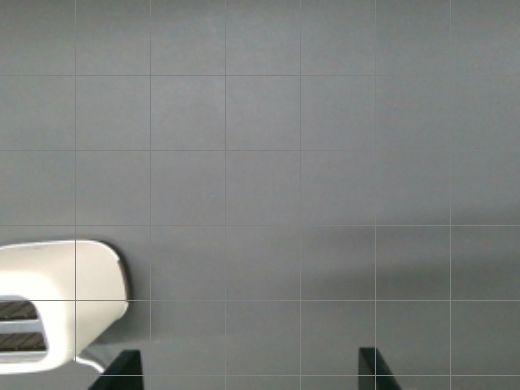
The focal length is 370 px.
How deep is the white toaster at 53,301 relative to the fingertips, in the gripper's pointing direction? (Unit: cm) 26.0
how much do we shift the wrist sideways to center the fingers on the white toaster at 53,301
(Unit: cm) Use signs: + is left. +24.7
